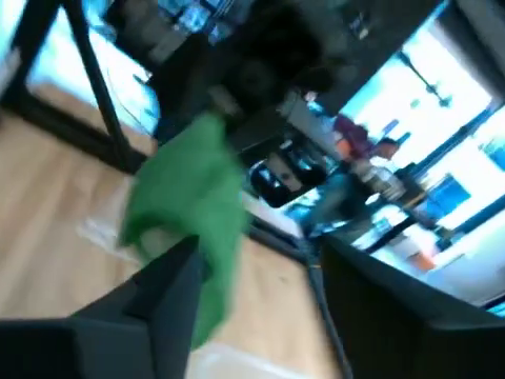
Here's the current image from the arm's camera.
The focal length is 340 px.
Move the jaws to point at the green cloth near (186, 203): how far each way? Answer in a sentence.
The end effector points straight at the green cloth after shifting 2.8cm left and 0.4cm up.
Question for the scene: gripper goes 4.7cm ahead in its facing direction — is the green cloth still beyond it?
No
